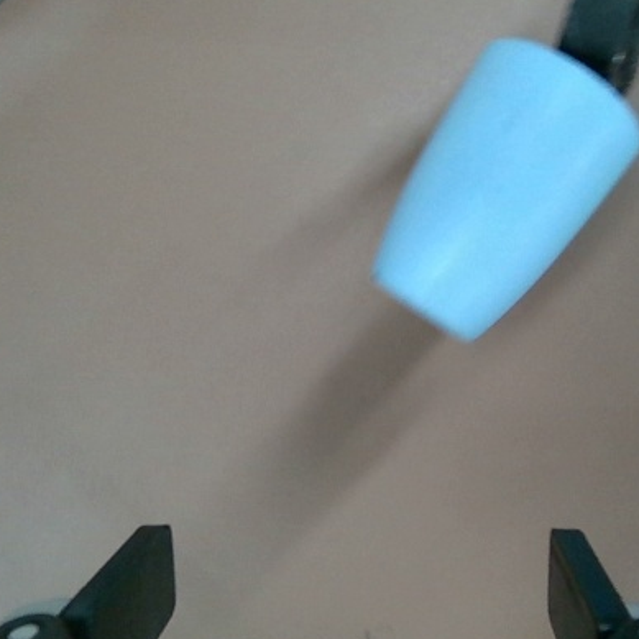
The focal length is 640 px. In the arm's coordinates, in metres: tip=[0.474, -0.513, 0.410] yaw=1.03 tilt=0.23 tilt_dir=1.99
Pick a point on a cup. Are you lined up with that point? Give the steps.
Cup: at (508, 189)
Where the gripper would land: (329, 443)
Error right in the image ≈ 0.080 m
Error up in the image ≈ 0.140 m
Image right, in the arm's axes = (cos(yaw), sin(yaw)) = (cos(1.03), sin(1.03)) = (0.515, 0.857)
Image up, in the arm's axes = (-sin(yaw), cos(yaw)) = (-0.857, 0.515)
Move = error right · image right + error up · image up = 0.080 · (0.515, 0.857) + 0.140 · (-0.857, 0.515) = (-0.079, 0.141) m
Target = tip + move = (0.474, -0.513) + (-0.079, 0.141) = (0.395, -0.372) m
Distance to move = √((-0.079)² + 0.141²) = 0.162 m
Lined up (within 0.02 m)? 0.162 ≥ 0.02, so no
